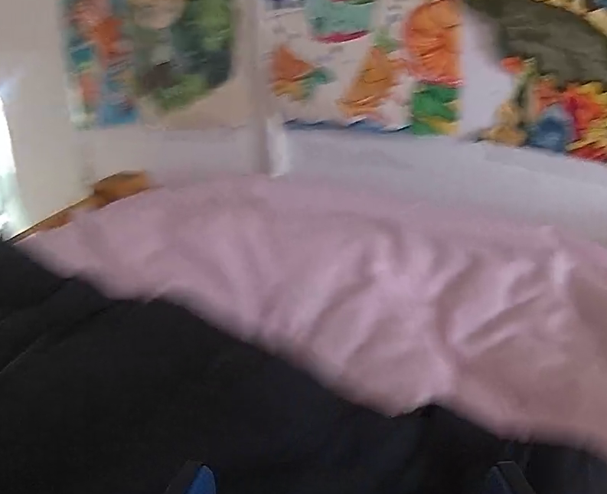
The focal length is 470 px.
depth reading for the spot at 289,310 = 16 inches.
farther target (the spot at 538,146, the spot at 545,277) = The spot at 538,146.
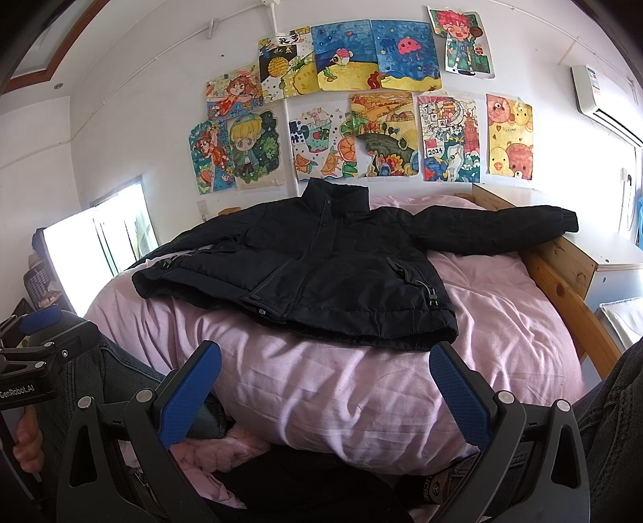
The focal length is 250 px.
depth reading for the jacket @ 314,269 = 13 inches.
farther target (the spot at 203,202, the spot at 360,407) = The spot at 203,202.
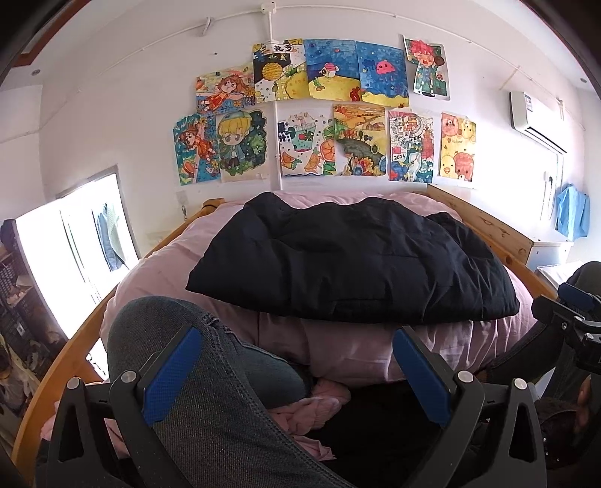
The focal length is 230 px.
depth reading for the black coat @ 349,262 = 13 inches.
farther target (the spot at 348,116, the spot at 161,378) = The spot at 348,116.
